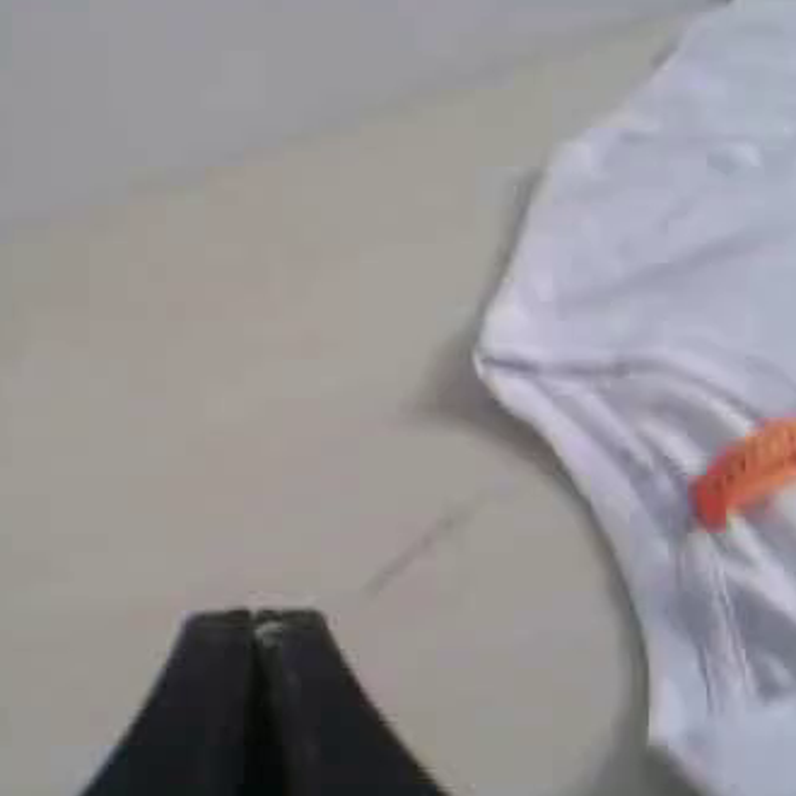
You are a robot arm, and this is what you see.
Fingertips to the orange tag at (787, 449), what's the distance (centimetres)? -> I estimate 28.8 cm.
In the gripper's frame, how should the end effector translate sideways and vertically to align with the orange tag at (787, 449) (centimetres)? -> The gripper should go 16.2 cm right and 7.2 cm down.
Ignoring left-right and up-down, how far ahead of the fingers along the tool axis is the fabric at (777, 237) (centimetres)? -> 35.6 cm forward.
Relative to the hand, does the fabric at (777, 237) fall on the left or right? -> That's right.
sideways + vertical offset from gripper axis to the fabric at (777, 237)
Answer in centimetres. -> The in-plane displacement from the gripper axis to the fabric at (777, 237) amounts to 20.8 cm right and 3.8 cm down.
